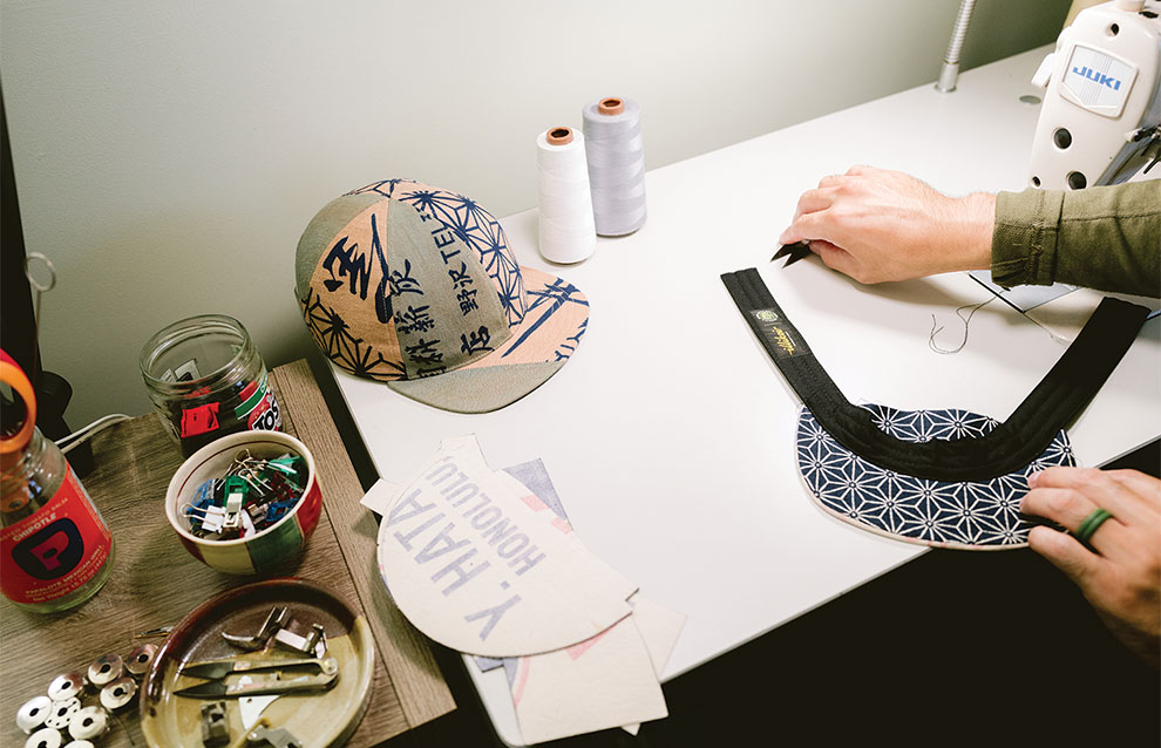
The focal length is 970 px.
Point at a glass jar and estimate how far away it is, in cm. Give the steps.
Position in the image: (208, 381)
Edge pixels: (158, 332), (279, 430)
Size in the image = √((279 - 158)² + (430 - 332)²) = 156 px
True size ≈ 11.3 cm
Distance from the camera = focal length · true size / size in the image = 970 · 11.3 / 156 = 70.3 cm
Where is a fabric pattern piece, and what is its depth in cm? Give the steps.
Position in the image: (915, 494)
Edge pixels: (798, 461), (1074, 463)
Size in the image = √((1074 - 798)² + (463 - 461)²) = 276 px
True size ≈ 18.6 cm
Distance from the camera = focal length · true size / size in the image = 970 · 18.6 / 276 = 65.4 cm
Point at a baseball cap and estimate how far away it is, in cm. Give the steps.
Position in the image: (433, 299)
Edge pixels: (301, 238), (567, 360)
Size in the image = √((567 - 301)² + (360 - 238)²) = 293 px
True size ≈ 22.3 cm
Distance from the camera = focal length · true size / size in the image = 970 · 22.3 / 293 = 73.8 cm
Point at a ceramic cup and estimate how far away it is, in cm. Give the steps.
Position in the image: (260, 542)
Edge pixels: (178, 469), (306, 538)
Size in the image = √((306 - 178)² + (538 - 469)²) = 145 px
True size ≈ 9.5 cm
Distance from the camera = focal length · true size / size in the image = 970 · 9.5 / 145 = 63.6 cm
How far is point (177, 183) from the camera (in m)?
0.817
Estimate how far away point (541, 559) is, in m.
0.633
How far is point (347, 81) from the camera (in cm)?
83.9
